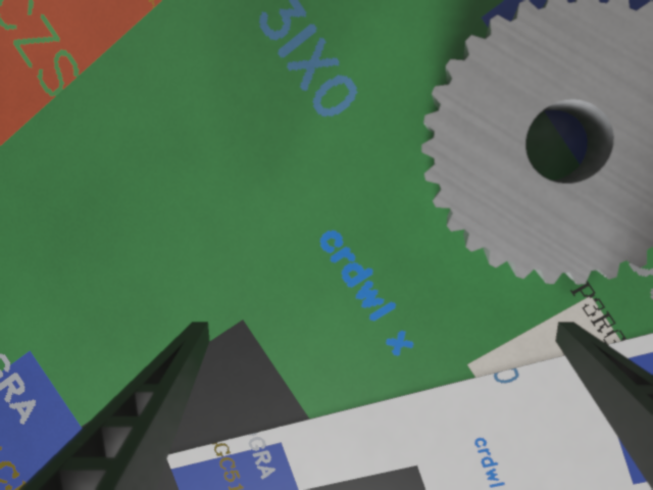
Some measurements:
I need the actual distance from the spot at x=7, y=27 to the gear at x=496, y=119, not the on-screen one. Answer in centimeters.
12.0 cm.
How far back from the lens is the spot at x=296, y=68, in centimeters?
12.3 cm.
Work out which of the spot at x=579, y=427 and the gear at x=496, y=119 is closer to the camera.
The gear at x=496, y=119.
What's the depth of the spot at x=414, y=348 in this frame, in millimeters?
127 mm.
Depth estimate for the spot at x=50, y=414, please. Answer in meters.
0.151 m.
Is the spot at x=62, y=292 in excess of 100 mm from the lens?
Yep.
